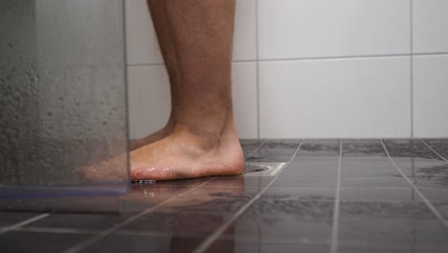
How far is the wall tile @ x=336, y=99 located from the shower drain @ x=262, y=169? [cm] Format: JSON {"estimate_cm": 55}
What distance is the wall tile @ x=336, y=99 from the camera at? [cm] Format: JSON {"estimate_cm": 171}
real length of the wall tile @ x=336, y=99? [cm] Format: JSON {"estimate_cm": 32}
From where this photo was taken, how far away is the shower drain @ x=262, y=169? [cm] Format: JSON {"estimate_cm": 121}
